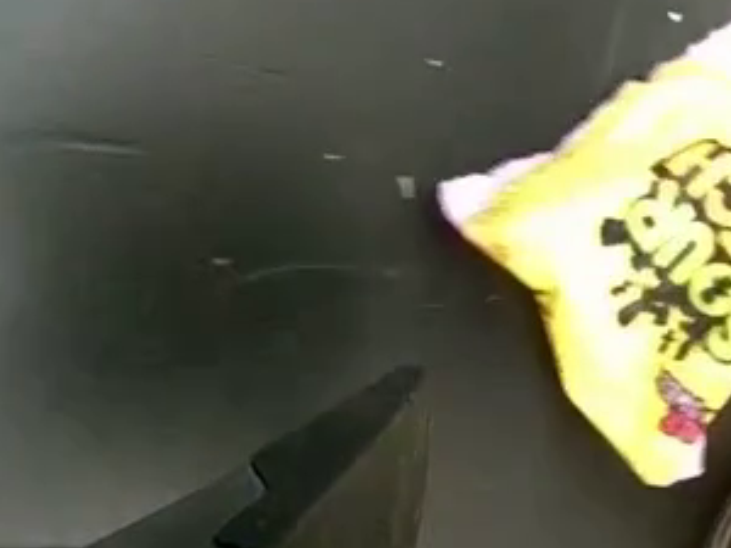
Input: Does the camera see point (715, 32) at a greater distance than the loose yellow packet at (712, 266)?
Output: yes
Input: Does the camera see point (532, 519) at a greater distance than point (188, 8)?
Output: yes
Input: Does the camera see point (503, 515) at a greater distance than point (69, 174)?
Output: yes
